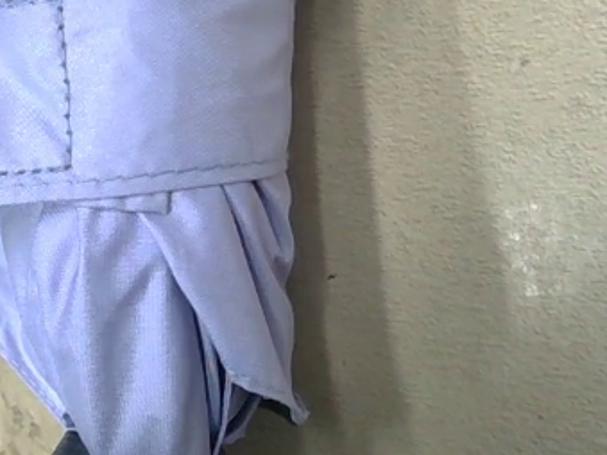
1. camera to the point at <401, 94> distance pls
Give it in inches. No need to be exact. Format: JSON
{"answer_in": 5}
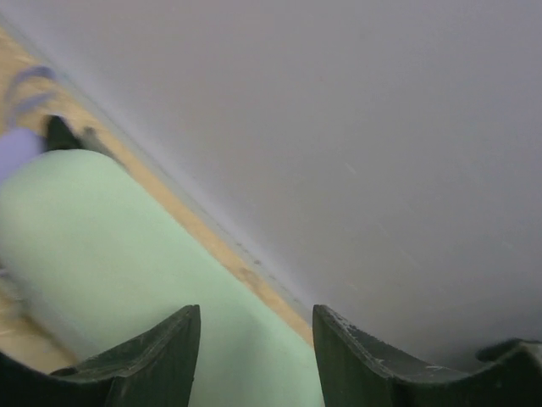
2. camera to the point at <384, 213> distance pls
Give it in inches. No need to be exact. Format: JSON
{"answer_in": 9}
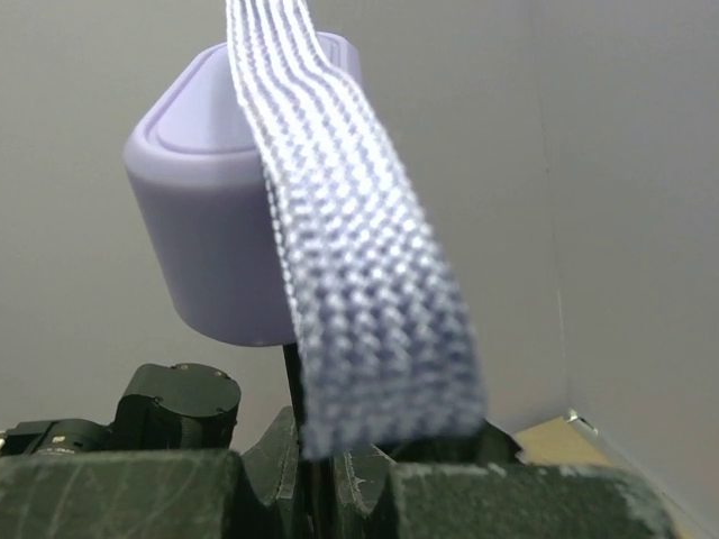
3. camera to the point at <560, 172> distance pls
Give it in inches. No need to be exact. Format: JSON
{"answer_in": 25}
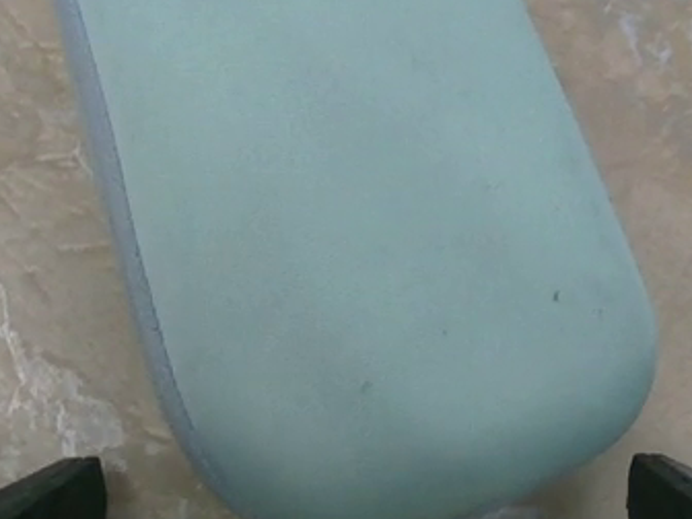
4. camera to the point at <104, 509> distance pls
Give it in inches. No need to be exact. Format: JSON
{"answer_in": 6}
